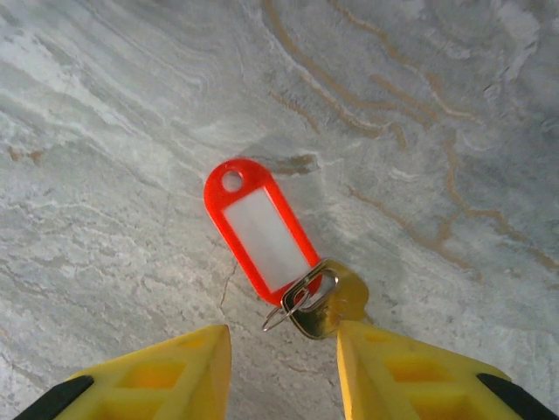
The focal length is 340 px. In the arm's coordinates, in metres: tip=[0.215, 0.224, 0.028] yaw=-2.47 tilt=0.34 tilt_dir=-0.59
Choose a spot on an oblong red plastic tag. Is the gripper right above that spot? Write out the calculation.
Oblong red plastic tag: pixel (255, 219)
Where the gripper would land: (288, 319)
Error right in the image ≈ -0.010 m
Error up in the image ≈ 0.031 m
Image right, in the arm's axes = (cos(yaw), sin(yaw)) = (cos(-2.47), sin(-2.47)) = (-0.783, -0.622)
Image up, in the arm's axes = (-sin(yaw), cos(yaw)) = (0.622, -0.783)
Move = error right * image right + error up * image up = -0.010 * (-0.783, -0.622) + 0.031 * (0.622, -0.783) = (0.027, -0.018) m
Goal = tip + move = (0.215, 0.224) + (0.027, -0.018) = (0.242, 0.206) m
Length of the move = sqrt(0.027^2 + (-0.018)^2) = 0.032 m
Lined up (within 0.02 m)? 0.032 >= 0.02, so no
